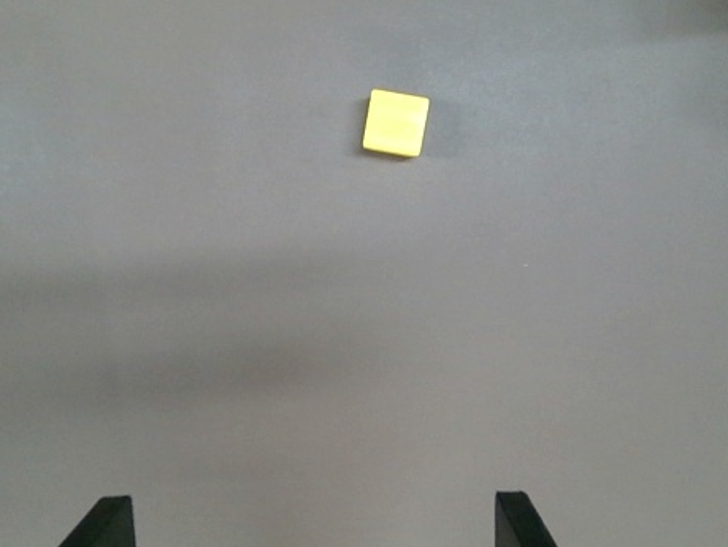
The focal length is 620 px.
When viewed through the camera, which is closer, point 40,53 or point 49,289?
point 40,53

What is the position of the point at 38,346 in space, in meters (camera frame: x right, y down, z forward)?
(-0.323, 0.073, 0.601)

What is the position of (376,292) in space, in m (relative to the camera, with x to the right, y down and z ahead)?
(0.012, 0.018, 0.590)

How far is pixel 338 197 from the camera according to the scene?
1.887ft

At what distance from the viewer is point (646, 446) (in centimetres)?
61.6

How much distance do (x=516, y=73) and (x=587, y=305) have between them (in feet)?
0.746

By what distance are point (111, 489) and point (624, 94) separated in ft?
2.078

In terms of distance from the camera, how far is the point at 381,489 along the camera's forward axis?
62.5 cm

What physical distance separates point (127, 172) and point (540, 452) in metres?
0.487

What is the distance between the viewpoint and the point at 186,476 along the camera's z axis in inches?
24.58

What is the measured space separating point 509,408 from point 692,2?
1.333ft

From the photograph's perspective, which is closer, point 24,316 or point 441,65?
point 441,65

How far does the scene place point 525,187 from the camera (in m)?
0.573

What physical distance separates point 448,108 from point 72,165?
0.354 metres

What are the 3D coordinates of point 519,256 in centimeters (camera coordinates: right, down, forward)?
(14.7, -1.6, 58.4)

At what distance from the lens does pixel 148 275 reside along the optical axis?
1.931ft

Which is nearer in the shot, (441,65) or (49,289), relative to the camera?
(441,65)

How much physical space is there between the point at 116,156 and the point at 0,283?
17.3 cm

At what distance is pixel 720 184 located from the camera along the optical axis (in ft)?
1.873

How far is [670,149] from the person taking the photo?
1.856ft

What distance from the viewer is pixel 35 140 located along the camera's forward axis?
567 mm
